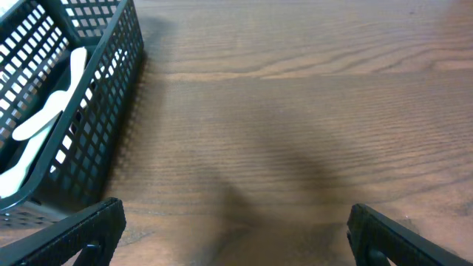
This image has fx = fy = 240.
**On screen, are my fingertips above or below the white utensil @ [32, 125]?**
Below.

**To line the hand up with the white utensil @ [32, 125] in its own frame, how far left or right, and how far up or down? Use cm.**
21.9 cm left, 2.9 cm down.

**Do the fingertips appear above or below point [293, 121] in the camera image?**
Below.

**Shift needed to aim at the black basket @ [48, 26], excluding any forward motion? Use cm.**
24.4 cm left, 6.7 cm up.

